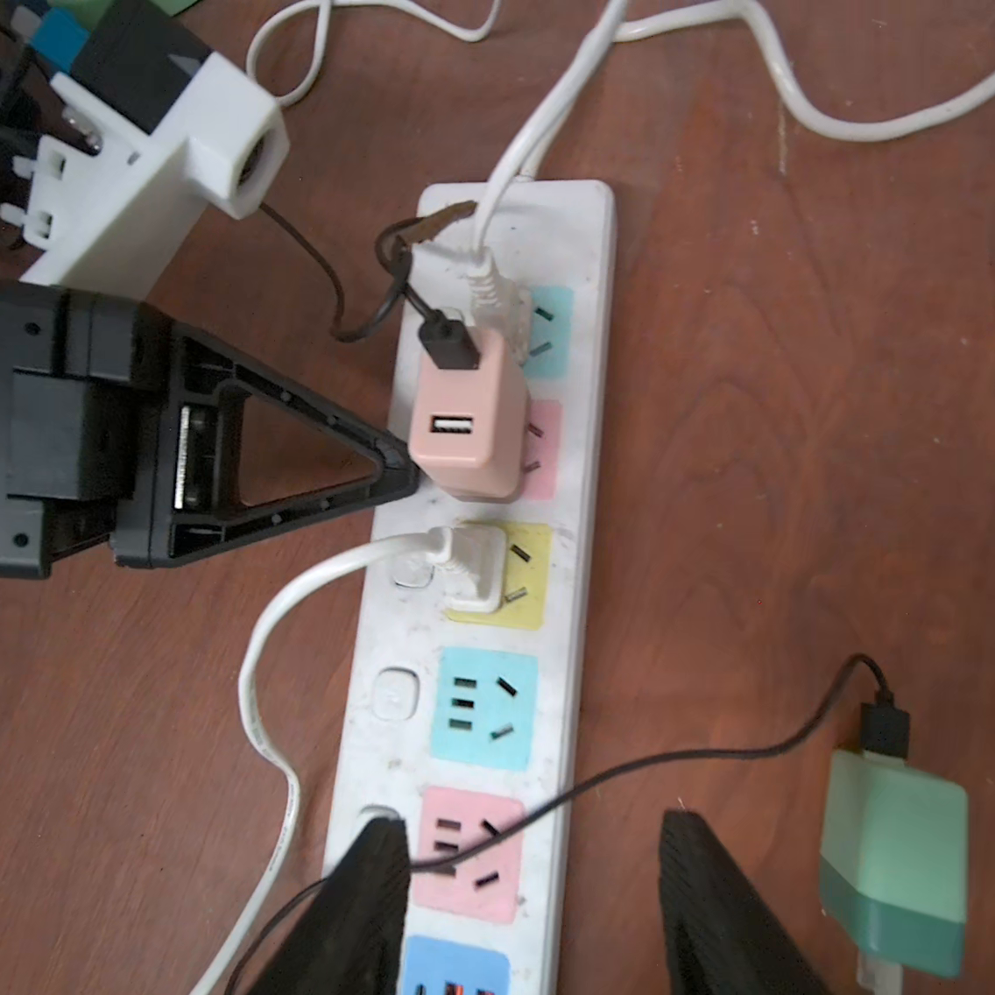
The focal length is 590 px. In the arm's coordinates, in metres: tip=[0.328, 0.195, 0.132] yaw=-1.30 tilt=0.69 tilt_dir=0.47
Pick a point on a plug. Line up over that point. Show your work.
Plug: pixel (469, 403)
Spot straight below the gripper: (603, 748)
Gap right in the image ≈ -0.031 m
Gap up in the image ≈ 0.095 m
Image right, in the arm's axes = (cos(yaw), sin(yaw)) = (cos(-1.30), sin(-1.30)) = (0.267, -0.964)
Image up, in the arm's axes = (-sin(yaw), cos(yaw)) = (0.964, 0.267)
Move = gap right * image right + gap up * image up = -0.031 * (0.267, -0.964) + 0.095 * (0.964, 0.267) = (0.083, 0.055) m
New position = tip + move = (0.328, 0.195) + (0.083, 0.055) = (0.411, 0.250) m
Length of the move = sqrt(0.083^2 + 0.055^2) = 0.100 m
Already lined up (within 0.02 m)? 0.100 >= 0.02, so no
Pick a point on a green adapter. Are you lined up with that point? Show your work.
Green adapter: pixel (895, 815)
Spot straight below the gripper: (603, 748)
Gap right in the image ≈ 0.082 m
Gap up in the image ≈ -0.008 m
Image right, in the arm's axes = (cos(yaw), sin(yaw)) = (cos(-1.30), sin(-1.30)) = (0.267, -0.964)
Image up, in the arm's axes = (-sin(yaw), cos(yaw)) = (0.964, 0.267)
Move = gap right * image right + gap up * image up = 0.082 * (0.267, -0.964) + (-0.008) * (0.964, 0.267) = (0.014, -0.081) m
New position = tip + move = (0.328, 0.195) + (0.014, -0.081) = (0.342, 0.114) m
Length of the move = sqrt(0.014^2 + (-0.081)^2) = 0.082 m
Lined up (within 0.02 m)? 0.082 >= 0.02, so no
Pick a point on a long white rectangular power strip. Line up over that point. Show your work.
Long white rectangular power strip: pixel (463, 684)
Spot straight below the gripper: (603, 748)
Gap right in the image ≈ -0.044 m
Gap up in the image ≈ 0.022 m
Image right, in the arm's axes = (cos(yaw), sin(yaw)) = (cos(-1.30), sin(-1.30)) = (0.267, -0.964)
Image up, in the arm's axes = (-sin(yaw), cos(yaw)) = (0.964, 0.267)
Move = gap right * image right + gap up * image up = -0.044 * (0.267, -0.964) + 0.022 * (0.964, 0.267) = (0.009, 0.048) m
New position = tip + move = (0.328, 0.195) + (0.009, 0.048) = (0.337, 0.243) m
Length of the move = sqrt(0.009^2 + 0.048^2) = 0.049 m
Already lined up (within 0.02 m)? 0.049 >= 0.02, so no
